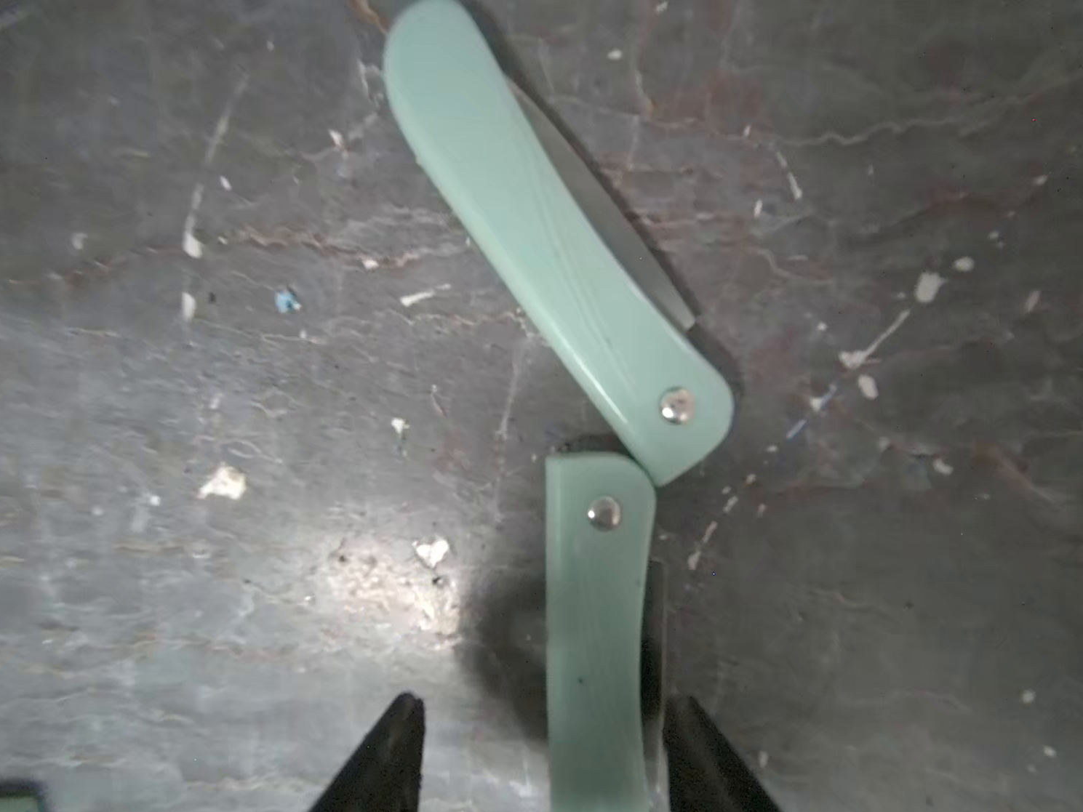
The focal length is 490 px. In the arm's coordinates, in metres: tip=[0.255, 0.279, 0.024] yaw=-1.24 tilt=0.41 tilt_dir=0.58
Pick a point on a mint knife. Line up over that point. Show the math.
Mint knife: at (596, 681)
Going straight down, the gripper lands at: (558, 690)
Gap right in the image: about 0.008 m
Gap up in the image: about 0.002 m
Image right, in the arm's axes = (cos(yaw), sin(yaw)) = (cos(-1.24), sin(-1.24)) = (0.325, -0.946)
Image up, in the arm's axes = (-sin(yaw), cos(yaw)) = (0.946, 0.325)
Move = gap right * image right + gap up * image up = 0.008 * (0.325, -0.946) + 0.002 * (0.946, 0.325) = (0.004, -0.007) m
Goal = tip + move = (0.255, 0.279) + (0.004, -0.007) = (0.259, 0.272) m
Length of the move = sqrt(0.004^2 + (-0.007)^2) = 0.008 m
Lined up before the move (within 0.02 m)? 0.008 < 0.02, so yes
